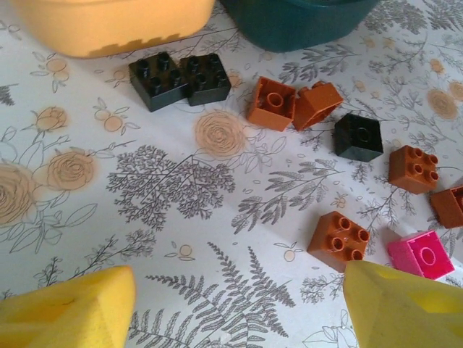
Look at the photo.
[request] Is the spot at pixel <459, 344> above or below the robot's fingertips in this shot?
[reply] Below
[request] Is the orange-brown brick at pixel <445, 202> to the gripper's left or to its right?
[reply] right
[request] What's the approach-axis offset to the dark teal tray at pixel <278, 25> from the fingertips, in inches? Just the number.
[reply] 7.4
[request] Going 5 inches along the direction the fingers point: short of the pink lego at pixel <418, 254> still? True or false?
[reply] False
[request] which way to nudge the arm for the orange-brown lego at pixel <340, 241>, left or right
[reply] right
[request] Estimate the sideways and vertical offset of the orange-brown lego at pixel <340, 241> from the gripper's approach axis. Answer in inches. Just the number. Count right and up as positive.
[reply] 2.7, -2.0
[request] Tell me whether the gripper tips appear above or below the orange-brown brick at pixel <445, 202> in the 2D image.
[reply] Below
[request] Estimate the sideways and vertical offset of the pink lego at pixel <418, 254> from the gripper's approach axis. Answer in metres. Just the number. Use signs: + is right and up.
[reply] 0.133, -0.070
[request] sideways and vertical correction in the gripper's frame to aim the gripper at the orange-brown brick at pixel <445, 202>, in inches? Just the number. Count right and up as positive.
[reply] 7.0, -2.1
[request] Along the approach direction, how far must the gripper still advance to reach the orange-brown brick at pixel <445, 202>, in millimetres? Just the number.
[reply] 134
